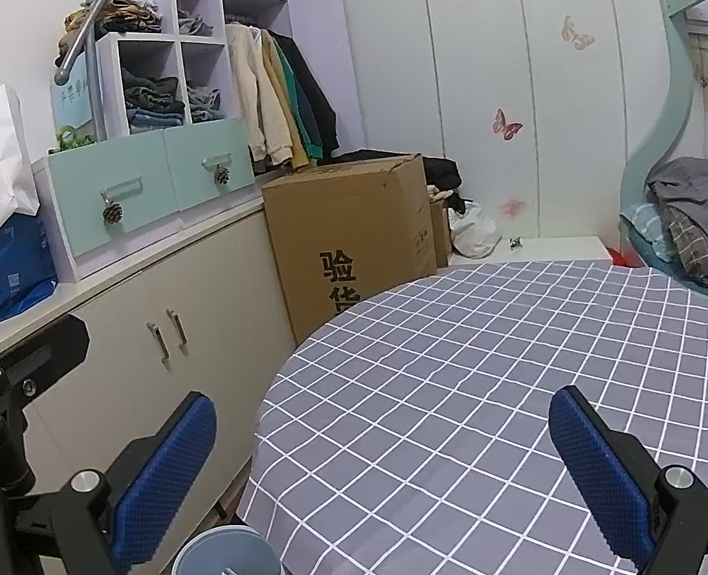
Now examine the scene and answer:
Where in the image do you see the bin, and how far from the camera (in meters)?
[219,568], 0.729 meters

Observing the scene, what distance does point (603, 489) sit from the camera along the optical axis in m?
0.073

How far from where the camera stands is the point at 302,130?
4.655 ft

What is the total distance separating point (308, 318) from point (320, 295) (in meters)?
0.102

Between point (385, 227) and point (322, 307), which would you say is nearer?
point (385, 227)

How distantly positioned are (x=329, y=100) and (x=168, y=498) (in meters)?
1.843

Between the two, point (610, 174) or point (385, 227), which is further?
point (610, 174)

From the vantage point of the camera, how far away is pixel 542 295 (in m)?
0.520

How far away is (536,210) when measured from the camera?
168.5 centimetres

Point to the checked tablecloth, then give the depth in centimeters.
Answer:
[516, 399], 33.7 centimeters

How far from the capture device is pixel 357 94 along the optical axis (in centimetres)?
169.8

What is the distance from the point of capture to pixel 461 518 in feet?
0.777

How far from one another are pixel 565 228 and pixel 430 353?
1.536 m

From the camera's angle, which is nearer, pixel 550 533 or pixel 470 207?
pixel 550 533

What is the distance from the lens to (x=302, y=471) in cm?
30.6

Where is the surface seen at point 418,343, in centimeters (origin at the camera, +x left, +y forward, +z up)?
(-7.2, 46.4, -6.4)

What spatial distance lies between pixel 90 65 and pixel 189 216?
0.527 metres

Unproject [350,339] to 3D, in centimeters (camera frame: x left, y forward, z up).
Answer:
(0.4, 50.3, -6.2)

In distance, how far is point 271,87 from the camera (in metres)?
1.334
